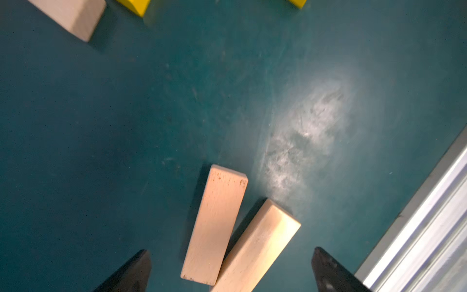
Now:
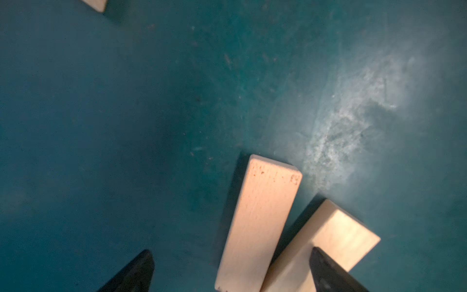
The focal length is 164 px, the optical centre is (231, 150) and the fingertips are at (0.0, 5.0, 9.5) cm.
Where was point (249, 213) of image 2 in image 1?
[210, 210]
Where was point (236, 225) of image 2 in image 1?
[199, 221]
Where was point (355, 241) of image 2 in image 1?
[285, 228]
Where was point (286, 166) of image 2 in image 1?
[237, 173]
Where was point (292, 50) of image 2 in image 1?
[241, 90]
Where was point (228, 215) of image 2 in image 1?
[192, 214]
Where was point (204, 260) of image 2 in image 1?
[170, 254]
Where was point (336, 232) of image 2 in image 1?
[273, 222]
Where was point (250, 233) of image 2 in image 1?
[210, 227]
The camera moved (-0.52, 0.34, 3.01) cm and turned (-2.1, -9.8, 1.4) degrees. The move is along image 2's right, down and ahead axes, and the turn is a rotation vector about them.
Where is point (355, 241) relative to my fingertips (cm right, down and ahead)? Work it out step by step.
Same point in image 1: (285, 228)
Lens distortion: small
Without the rotation = (285, 228) rotated by (2.1, 9.8, -1.4) degrees = (319, 225)
Parallax in x = 319 − 355 = -36 px
Pixels from centre = 319 − 231 = 88 px
Depth = (focal length × move right − pixels from centre × move ahead) / parallax = (164 × (-0.52) − 88 × 3.01) / (-36) = (-85.28 − 264.88) / (-36) = -350.16 / (-36) = 9.7 cm
Right of the camera ≈ 7.4 cm
Down from the camera ≈ 5.1 cm
Offset = (right, down, depth) − fingertips = (7.4, 5.1, 9.7) − (0.0, 5.0, 9.5) = (7.4, 0.1, 0.2) cm
Between the fingers? no
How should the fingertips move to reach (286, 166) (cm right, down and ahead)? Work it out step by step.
Same point in image 1: (237, 173)
Lens distortion: small
Without the rotation = (237, 173) rotated by (2.1, 9.8, -1.4) degrees = (266, 167)
Parallax in x = 266 − 286 = -20 px
Pixels from centre = 266 − 231 = 35 px
Depth = (focal length × move right − pixels from centre × move ahead) / parallax = (164 × (-0.52) − 35 × 3.01) / (-20) = (-85.28 − 105.35) / (-20) = -190.63 / (-20) = 9.5 cm
Right of the camera = (x − centre x) × depth / focal length = (286 − 231) × 9.5 / 164 = 3.2 cm
Down from the camera = (y − centre y) × depth / focal length = (166 − 150) × 9.5 / 164 = 0.9 cm
Offset = (right, down, depth) − fingertips = (3.2, 0.9, 9.5) − (0.0, 5.0, 9.5) = (3.2, -4.1, 0.0) cm
Between the fingers? no
